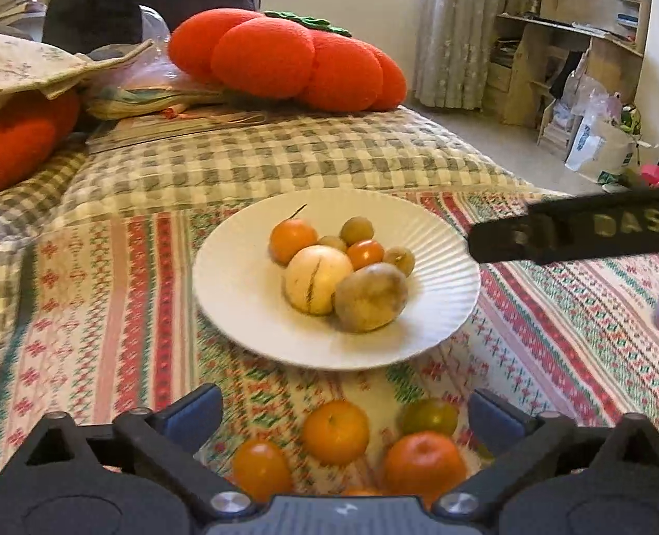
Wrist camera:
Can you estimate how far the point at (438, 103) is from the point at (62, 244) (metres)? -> 2.23 metres.
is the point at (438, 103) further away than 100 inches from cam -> No.
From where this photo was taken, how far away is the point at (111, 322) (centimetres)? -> 29 centimetres.
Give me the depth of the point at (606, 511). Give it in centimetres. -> 4 centimetres.
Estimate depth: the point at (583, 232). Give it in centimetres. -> 10 centimetres.
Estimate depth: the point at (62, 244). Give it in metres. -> 0.32 metres.
